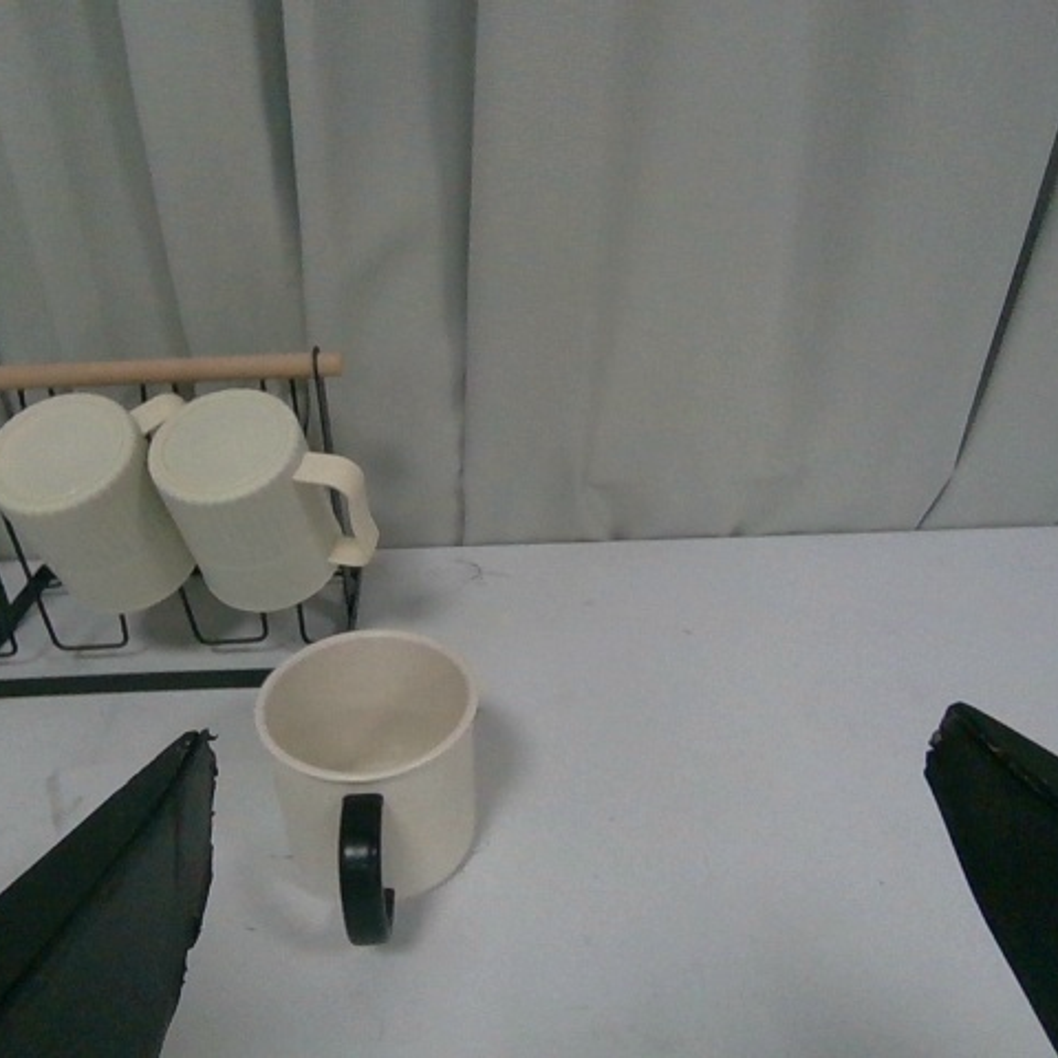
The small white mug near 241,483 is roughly 8.4 cm across.
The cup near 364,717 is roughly 8.1 cm across.
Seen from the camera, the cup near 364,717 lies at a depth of 43.6 cm.
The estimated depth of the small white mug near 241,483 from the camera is 40.9 cm.
